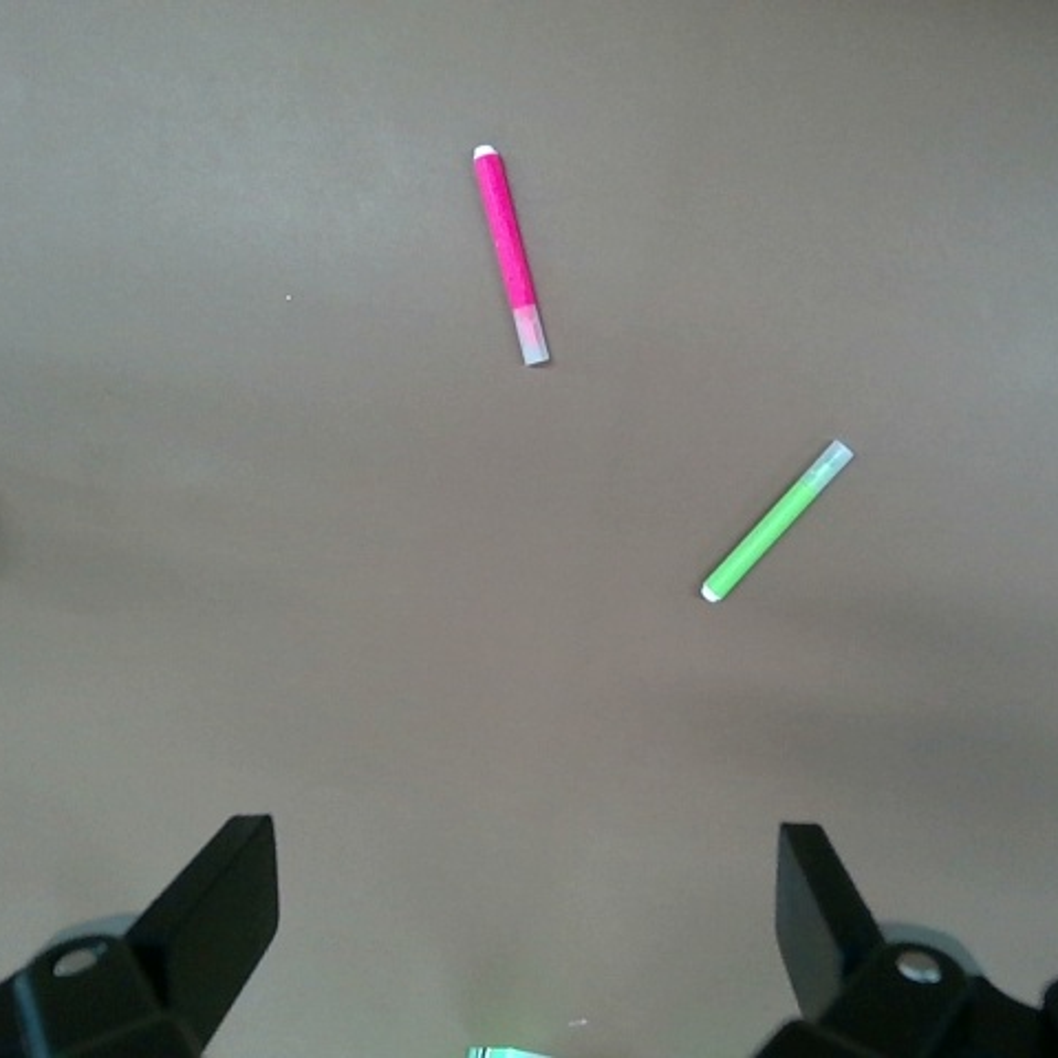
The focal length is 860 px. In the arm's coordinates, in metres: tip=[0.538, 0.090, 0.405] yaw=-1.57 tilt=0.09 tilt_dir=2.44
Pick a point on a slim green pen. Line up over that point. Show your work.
Slim green pen: pixel (776, 521)
Spot straight below the gripper: (606, 508)
Gap right in the image ~ 0.110 m
Gap up in the image ~ -0.006 m
Image right, in the arm's axes = (cos(yaw), sin(yaw)) = (cos(-1.57), sin(-1.57)) = (0.001, -1.000)
Image up, in the arm's axes = (-sin(yaw), cos(yaw)) = (1.000, 0.001)
Move = gap right * image right + gap up * image up = 0.110 * (0.001, -1.000) + (-0.006) * (1.000, 0.001) = (-0.006, -0.110) m
Goal = tip + move = (0.538, 0.090) + (-0.006, -0.110) = (0.532, -0.020) m
Length of the move = sqrt((-0.006)**2 + (-0.110)**2) = 0.110 m
Lined up before the move (within 0.02 m)? 0.110 >= 0.02, so no
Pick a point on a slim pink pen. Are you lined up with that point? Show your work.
Slim pink pen: pixel (508, 252)
Spot straight below the gripper: (606, 508)
Gap right in the image ~ -0.059 m
Gap up in the image ~ 0.162 m
Image right, in the arm's axes = (cos(yaw), sin(yaw)) = (cos(-1.57), sin(-1.57)) = (0.001, -1.000)
Image up, in the arm's axes = (-sin(yaw), cos(yaw)) = (1.000, 0.001)
Move = gap right * image right + gap up * image up = -0.059 * (0.001, -1.000) + 0.162 * (1.000, 0.001) = (0.162, 0.059) m
Goal = tip + move = (0.538, 0.090) + (0.162, 0.059) = (0.700, 0.149) m
Length of the move = sqrt(0.162**2 + 0.059**2) = 0.172 m
Lined up (within 0.02 m)? 0.172 >= 0.02, so no
